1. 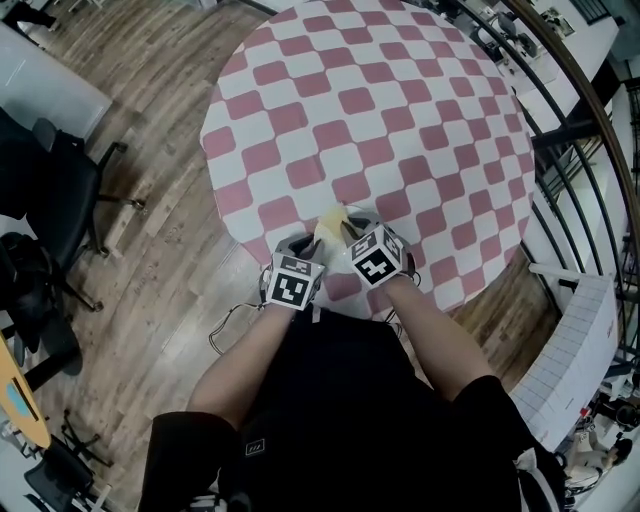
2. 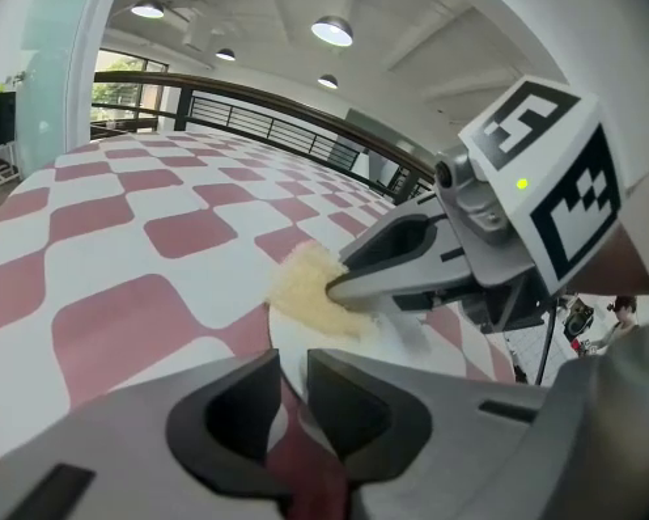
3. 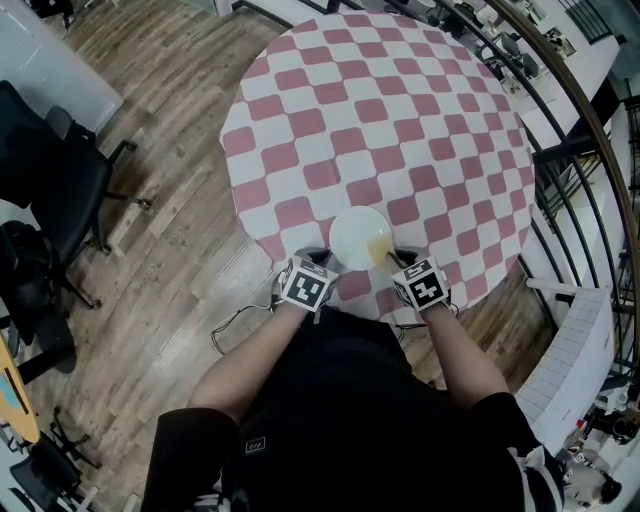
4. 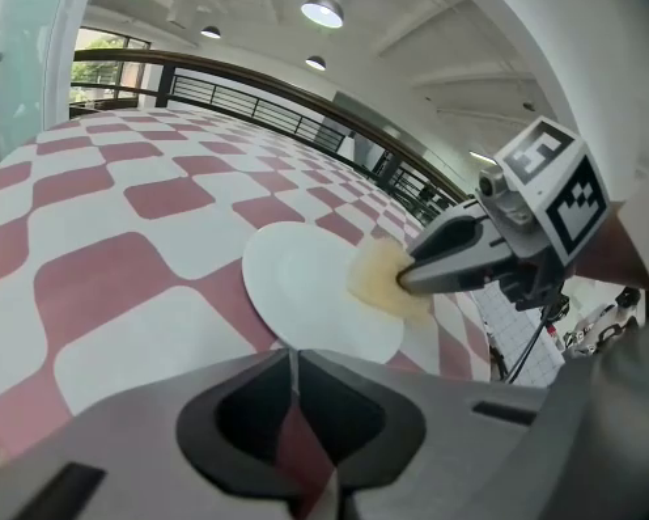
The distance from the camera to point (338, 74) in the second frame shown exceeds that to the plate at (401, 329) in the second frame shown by 3.900 m.
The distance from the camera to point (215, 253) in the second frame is 0.158 m.
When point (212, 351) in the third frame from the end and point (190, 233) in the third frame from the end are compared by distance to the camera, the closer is point (212, 351) in the third frame from the end.
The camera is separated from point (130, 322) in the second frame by 0.081 m.
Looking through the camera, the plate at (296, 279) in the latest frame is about 0.159 m away.
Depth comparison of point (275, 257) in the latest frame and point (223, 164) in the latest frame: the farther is point (223, 164) in the latest frame.
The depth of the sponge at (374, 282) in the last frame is 0.185 m.
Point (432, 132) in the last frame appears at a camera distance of 5.178 m.
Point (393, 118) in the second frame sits 4.880 m from the camera.
